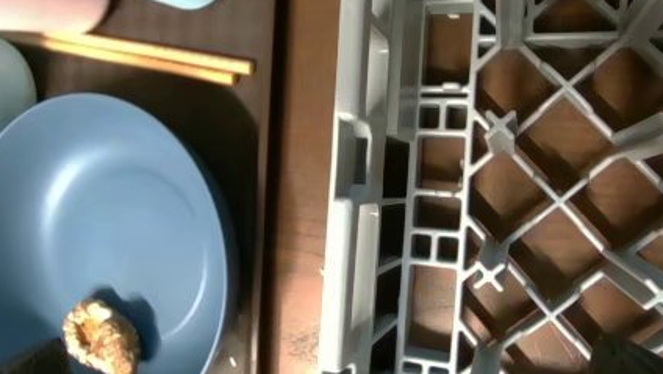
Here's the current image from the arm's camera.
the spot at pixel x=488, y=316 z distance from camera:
0.265 m
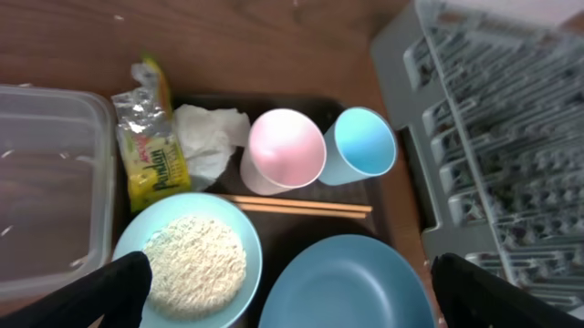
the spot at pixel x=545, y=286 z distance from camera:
0.437 m
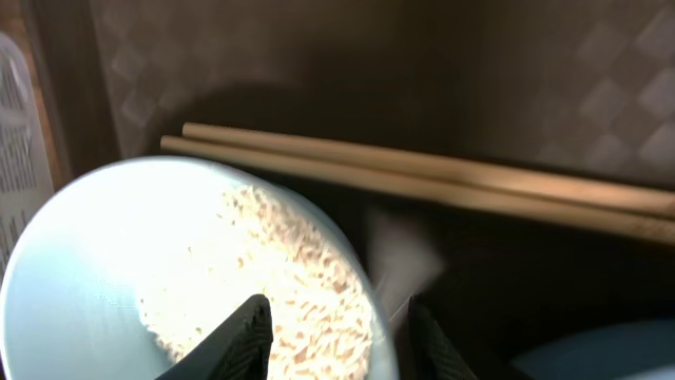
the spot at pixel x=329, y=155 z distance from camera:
0.124 m
